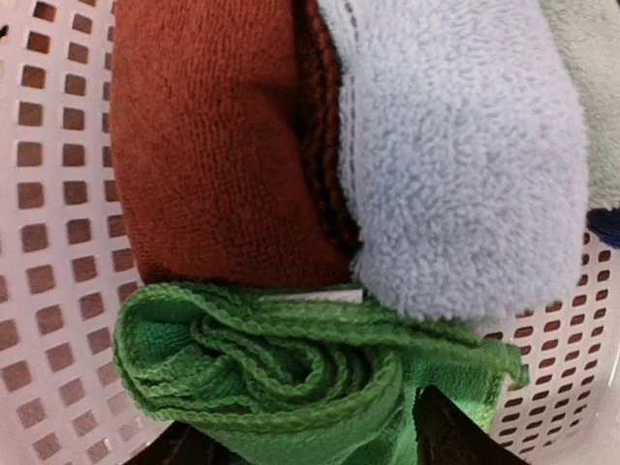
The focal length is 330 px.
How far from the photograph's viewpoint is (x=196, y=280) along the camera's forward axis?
6.9 cm

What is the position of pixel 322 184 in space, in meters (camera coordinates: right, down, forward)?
(0.002, -0.009, 0.068)

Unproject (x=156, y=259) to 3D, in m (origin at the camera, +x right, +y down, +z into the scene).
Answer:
(-0.036, 0.007, 0.069)

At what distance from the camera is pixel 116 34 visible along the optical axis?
0.067 m

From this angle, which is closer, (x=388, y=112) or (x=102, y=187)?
(x=388, y=112)

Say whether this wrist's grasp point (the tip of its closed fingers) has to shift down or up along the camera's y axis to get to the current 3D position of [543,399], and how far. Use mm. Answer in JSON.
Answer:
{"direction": "down", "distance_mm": 31}

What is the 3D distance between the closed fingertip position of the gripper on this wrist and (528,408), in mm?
116

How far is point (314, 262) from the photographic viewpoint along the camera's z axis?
68mm

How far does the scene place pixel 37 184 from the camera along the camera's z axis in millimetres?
59

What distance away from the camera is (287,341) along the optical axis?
65 millimetres

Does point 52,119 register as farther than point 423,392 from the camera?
No

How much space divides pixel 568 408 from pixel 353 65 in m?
0.192

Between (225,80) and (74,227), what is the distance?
0.054m

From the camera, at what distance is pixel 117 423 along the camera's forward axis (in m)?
0.073

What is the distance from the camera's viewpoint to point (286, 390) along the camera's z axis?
0.062 m

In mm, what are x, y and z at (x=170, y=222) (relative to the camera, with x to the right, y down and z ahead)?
(-31, -2, 66)

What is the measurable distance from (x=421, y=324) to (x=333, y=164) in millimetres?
36

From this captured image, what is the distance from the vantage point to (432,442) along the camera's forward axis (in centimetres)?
7.4

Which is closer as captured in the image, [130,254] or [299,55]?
[299,55]

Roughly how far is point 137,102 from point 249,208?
38 millimetres

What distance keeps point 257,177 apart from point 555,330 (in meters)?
0.146

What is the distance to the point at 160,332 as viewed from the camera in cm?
7.3

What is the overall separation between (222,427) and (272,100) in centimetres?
7.1

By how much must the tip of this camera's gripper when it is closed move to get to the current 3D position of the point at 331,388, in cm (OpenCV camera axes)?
(0.2, -2.2, -3.0)

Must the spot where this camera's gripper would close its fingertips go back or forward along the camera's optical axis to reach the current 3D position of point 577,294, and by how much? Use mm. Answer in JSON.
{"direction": "forward", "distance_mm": 24}
